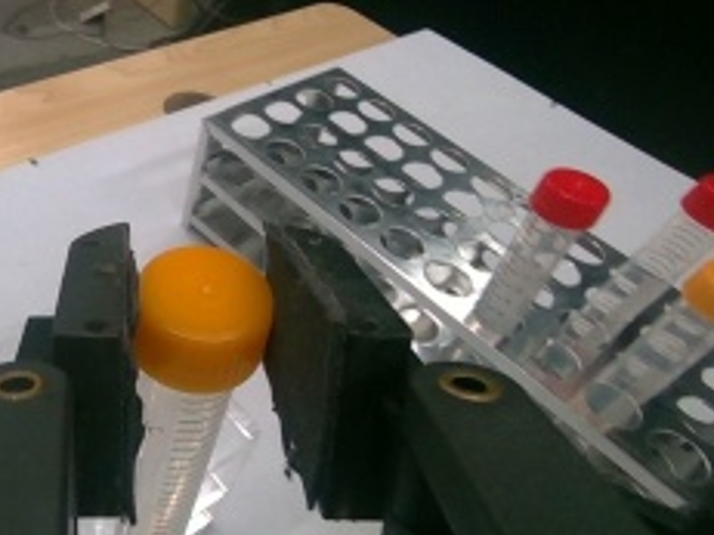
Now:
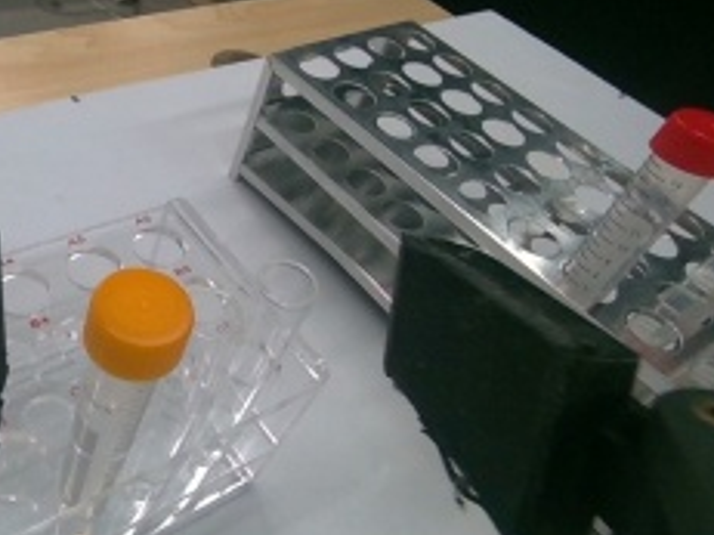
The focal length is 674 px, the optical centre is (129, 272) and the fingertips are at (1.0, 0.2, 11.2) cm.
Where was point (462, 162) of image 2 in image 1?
[383, 209]
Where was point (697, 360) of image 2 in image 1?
[592, 384]
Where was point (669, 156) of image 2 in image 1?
[544, 213]
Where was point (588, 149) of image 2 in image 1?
[502, 182]
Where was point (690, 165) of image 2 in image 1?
[563, 220]
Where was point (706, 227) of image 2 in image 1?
[606, 249]
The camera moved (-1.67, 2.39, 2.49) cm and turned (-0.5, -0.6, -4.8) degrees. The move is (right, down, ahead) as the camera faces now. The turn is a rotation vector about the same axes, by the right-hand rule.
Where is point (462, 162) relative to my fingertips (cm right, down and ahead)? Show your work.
Match in image 1: (383, 209)
Lens distortion: small
With the camera's turn undone = (383, 209) rotated by (0.5, 0.6, 4.8) degrees = (396, 225)
Parallax in x = 396 - 462 = -66 px
Pixels from centre = 396 - 129 = 267 px
Depth = (focal length × move right - pixels from centre × move ahead) / parallax = (674 × (-1.67) - 267 × 2.49) / (-66) = (-1125.58 - 664.83) / (-66) = -1790.41 / (-66) = 27.1 cm
Right of the camera = (x - centre x) × depth / focal length = (462 - 129) × 27.1 / 674 = 13.4 cm
Down from the camera = (y - centre y) × depth / focal length = (162 - 272) × 27.1 / 674 = -4.4 cm
From the fingertips = (right, down, depth) - fingertips = (13.4, -4.4, 27.1) - (1.0, 0.2, 11.2) = (12.4, -4.6, 15.9) cm
Between the fingers? no
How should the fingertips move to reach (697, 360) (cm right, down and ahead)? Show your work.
Match in image 1: (592, 384)
Lens distortion: small
With the camera's turn undone = (592, 384) rotated by (0.5, 0.6, 4.8) degrees = (591, 418)
Parallax in x = 591 - 697 = -106 px
Pixels from centre = 591 - 129 = 462 px
Depth = (focal length × move right - pixels from centre × move ahead) / parallax = (674 × (-1.67) - 462 × 2.49) / (-106) = (-1125.58 - 1150.38) / (-106) = -2275.96 / (-106) = 21.5 cm
Right of the camera ≈ 18.3 cm
Down from the camera ≈ 2.8 cm
From the fingertips = (right, down, depth) - fingertips = (18.3, 2.8, 21.5) - (1.0, 0.2, 11.2) = (17.3, 2.6, 10.3) cm
Between the fingers? no
